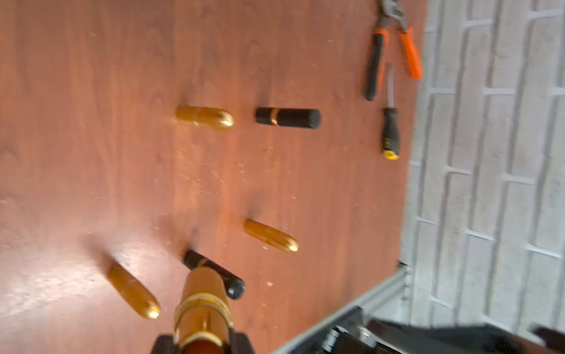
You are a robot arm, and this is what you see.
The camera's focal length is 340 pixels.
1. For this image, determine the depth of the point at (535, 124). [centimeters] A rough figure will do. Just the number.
71
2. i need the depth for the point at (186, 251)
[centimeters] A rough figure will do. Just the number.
38
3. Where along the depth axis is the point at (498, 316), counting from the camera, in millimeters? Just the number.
799
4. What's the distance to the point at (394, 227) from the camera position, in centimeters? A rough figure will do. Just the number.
80
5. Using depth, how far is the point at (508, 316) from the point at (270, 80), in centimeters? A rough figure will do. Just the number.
66
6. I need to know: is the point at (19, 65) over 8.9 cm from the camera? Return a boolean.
True
